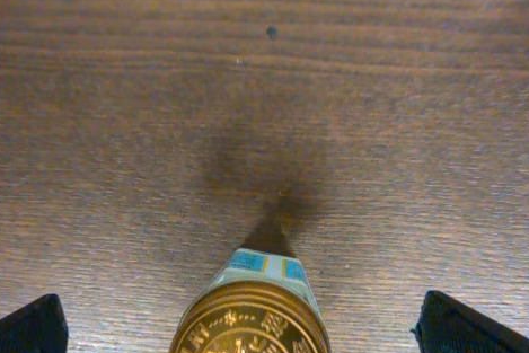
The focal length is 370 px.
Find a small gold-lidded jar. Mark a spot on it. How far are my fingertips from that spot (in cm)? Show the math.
Where the fingertips would meet: at (242, 313), depth ≈ 9.5 cm
Small gold-lidded jar: at (250, 336), depth ≈ 8.5 cm
Forward = object depth - fingertip depth = 8.5 - 9.5 = -1.0 cm
Right of the fingertips ≈ 0.2 cm
Down from the fingertips ≈ 0.2 cm
Total distance = √(forward² + right² + down²) = √((-1.0)² + 0.2² + 0.2²) = 1.0 cm
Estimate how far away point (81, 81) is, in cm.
14.7
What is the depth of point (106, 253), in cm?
14.6
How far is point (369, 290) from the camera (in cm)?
13.4
